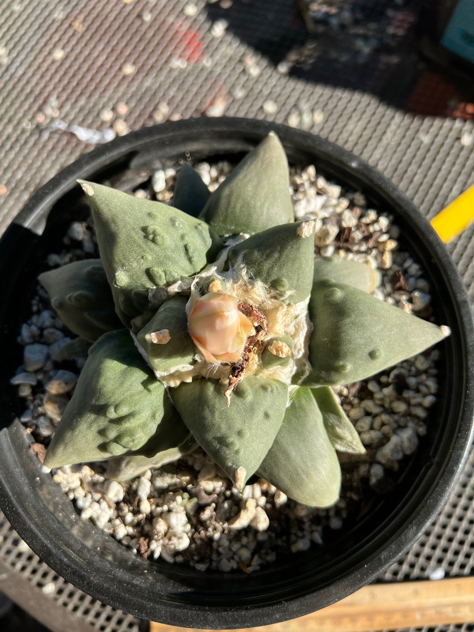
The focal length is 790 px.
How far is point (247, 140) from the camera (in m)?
0.261
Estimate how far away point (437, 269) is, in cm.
25.0
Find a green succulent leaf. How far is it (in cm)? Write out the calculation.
Location: (145, 246)
Endpoints: (79, 182), (191, 275)
Apparent size = sqrt((191 - 79)^2 + (275 - 182)^2) = 146 px
Physical size: about 3.5 cm
Depth = focal length * physical size / apparent size = 790 * 3.5 / 146 = 18.9 cm
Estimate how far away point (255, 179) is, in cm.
21.9
